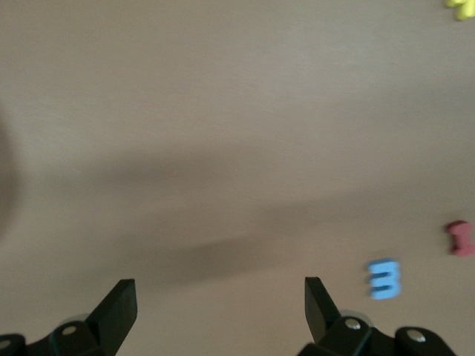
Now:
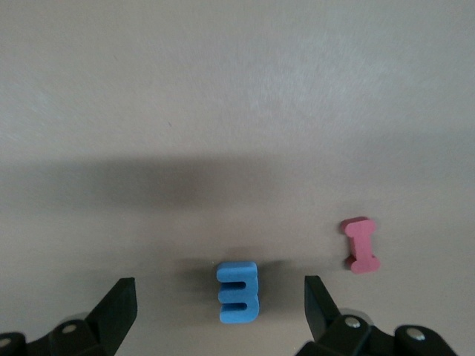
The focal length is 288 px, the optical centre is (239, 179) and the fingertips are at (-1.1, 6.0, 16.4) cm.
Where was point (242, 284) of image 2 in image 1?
[386, 274]
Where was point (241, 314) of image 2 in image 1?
[388, 292]
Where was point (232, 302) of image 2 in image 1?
[382, 285]
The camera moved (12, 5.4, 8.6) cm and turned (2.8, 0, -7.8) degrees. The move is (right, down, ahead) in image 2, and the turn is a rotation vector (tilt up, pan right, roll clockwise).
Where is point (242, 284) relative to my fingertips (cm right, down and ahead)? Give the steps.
Same point in image 1: (386, 274)
Lens distortion: small
Without the rotation = (386, 274) rotated by (-2.8, 0, 7.8) degrees = (373, 309)
Shift in x = 373 - 242 = 131 px
Pixels from centre = 373 - 239 = 134 px
Depth = (focal length * move right - pixels from centre * move ahead) / shift = (288 * 12 - 134 * 8.6) / 131 = (3456 - 1152.4) / 131 = 2303.6 / 131 = 17.6 cm
Right of the camera = (x - centre x) * depth / focal length = (242 - 239) * 17.6 / 288 = 0.2 cm
Down from the camera = (y - centre y) * depth / focal length = (284 - 179) * 17.6 / 288 = 6.4 cm
Offset = (right, down, depth) - fingertips = (0.2, 6.4, 17.6) - (-1.1, 6.0, 16.4) = (1.3, 0.4, 1.2) cm
Between the fingers? maybe
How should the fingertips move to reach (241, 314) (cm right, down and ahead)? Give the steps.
Same point in image 1: (388, 292)
Lens distortion: small
Without the rotation = (388, 292) rotated by (-2.8, 0, 7.8) degrees = (373, 328)
Shift in x = 373 - 241 = 132 px
Pixels from centre = 373 - 239 = 134 px
Depth = (focal length * move right - pixels from centre * move ahead) / shift = (288 * 12 - 134 * 8.6) / 132 = (3456 - 1152.4) / 132 = 2303.6 / 132 = 17.5 cm
Right of the camera = (x - centre x) * depth / focal length = (241 - 239) * 17.5 / 288 = 0.1 cm
Down from the camera = (y - centre y) * depth / focal length = (314 - 179) * 17.5 / 288 = 8.2 cm
Offset = (right, down, depth) - fingertips = (0.1, 8.2, 17.5) - (-1.1, 6.0, 16.4) = (1.2, 2.2, 1.1) cm
Between the fingers? no
